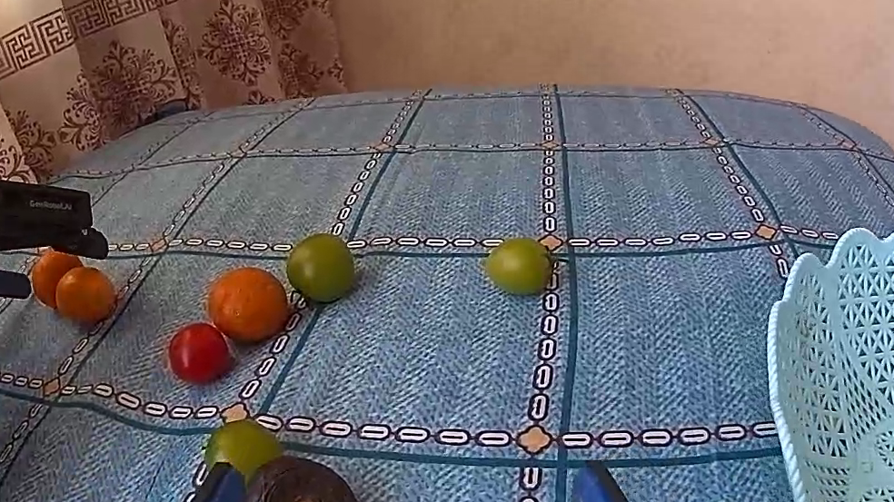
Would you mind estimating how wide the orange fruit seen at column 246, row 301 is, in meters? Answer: ~0.04 meters
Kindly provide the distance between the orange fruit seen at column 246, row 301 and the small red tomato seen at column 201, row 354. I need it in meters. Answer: ~0.03 meters
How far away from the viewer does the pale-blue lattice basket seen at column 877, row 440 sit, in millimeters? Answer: ~160 millimeters
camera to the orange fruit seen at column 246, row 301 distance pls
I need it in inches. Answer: ~10 inches
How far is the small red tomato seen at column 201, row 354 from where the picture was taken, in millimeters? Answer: ~249 millimeters
